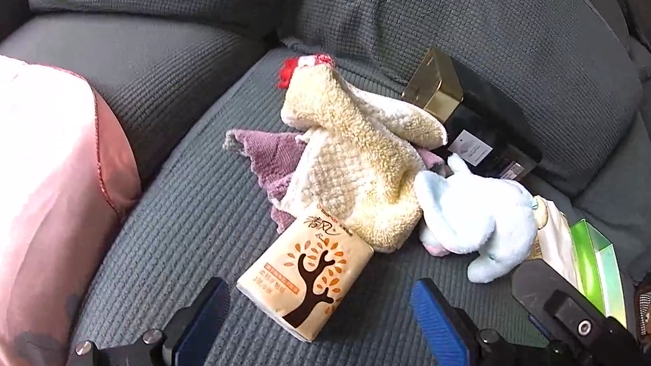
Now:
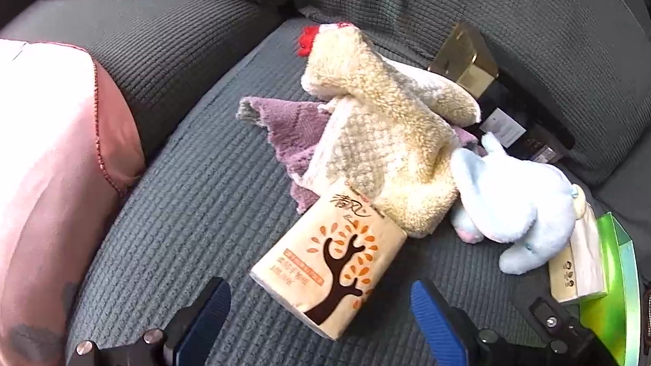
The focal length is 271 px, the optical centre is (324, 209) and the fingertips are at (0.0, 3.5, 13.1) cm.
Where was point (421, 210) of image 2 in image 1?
[388, 227]
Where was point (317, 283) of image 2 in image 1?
[293, 291]
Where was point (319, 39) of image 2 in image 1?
[296, 76]
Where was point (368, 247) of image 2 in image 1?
[337, 261]
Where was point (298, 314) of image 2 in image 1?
[278, 319]
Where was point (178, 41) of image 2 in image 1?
[169, 73]
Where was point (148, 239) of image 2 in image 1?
[147, 256]
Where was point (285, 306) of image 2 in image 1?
[267, 313]
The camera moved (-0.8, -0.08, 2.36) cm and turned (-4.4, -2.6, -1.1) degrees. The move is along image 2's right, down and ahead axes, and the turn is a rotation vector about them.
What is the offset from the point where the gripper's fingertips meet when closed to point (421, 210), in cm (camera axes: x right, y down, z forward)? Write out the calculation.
Same point in image 1: (388, 227)
Lens distortion: too large to triangulate
Estimated depth ≈ 16.6 cm
Right of the camera ≈ 6.3 cm
Down from the camera ≈ 0.0 cm
From the fingertips = (right, down, depth) - fingertips = (6.3, 0.0, 16.6) - (0.0, 3.5, 13.1) = (6.3, -3.5, 3.5) cm
Between the fingers? no
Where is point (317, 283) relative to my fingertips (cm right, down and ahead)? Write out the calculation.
Same point in image 1: (293, 291)
Lens distortion: too large to triangulate
Estimated depth ≈ 12.5 cm
Right of the camera = (x - centre x) * depth / focal length = (317 - 324) * 12.5 / 271 = -0.3 cm
Down from the camera = (y - centre y) * depth / focal length = (283 - 209) * 12.5 / 271 = 3.4 cm
From the fingertips = (right, down, depth) - fingertips = (-0.3, 3.4, 12.5) - (0.0, 3.5, 13.1) = (-0.3, -0.1, -0.6) cm
Between the fingers? yes
